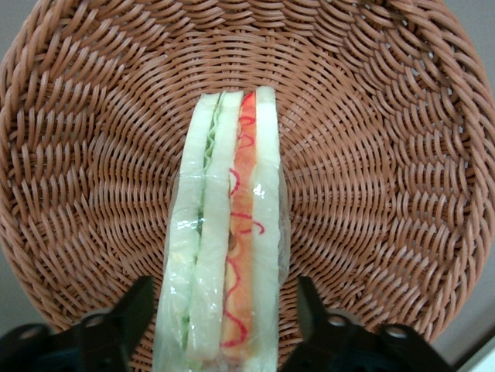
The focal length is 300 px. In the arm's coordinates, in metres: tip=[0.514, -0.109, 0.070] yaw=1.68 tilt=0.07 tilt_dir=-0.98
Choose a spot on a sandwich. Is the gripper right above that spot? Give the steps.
Sandwich: pixel (224, 232)
Going straight down, the gripper lands at: (227, 286)
Gap right in the picture ~ 0.003 m
Gap up in the picture ~ 0.039 m
Picture right, in the arm's axes = (cos(yaw), sin(yaw)) = (cos(1.68), sin(1.68)) = (-0.109, 0.994)
Picture up, in the arm's axes = (-sin(yaw), cos(yaw)) = (-0.994, -0.109)
Move = gap right * picture right + gap up * picture up = 0.003 * (-0.109, 0.994) + 0.039 * (-0.994, -0.109) = (-0.039, -0.001) m
New position = tip + move = (0.514, -0.109) + (-0.039, -0.001) = (0.475, -0.110) m
Length of the move = sqrt((-0.039)**2 + (-0.001)**2) = 0.039 m
Lined up (within 0.02 m)? 0.039 >= 0.02, so no
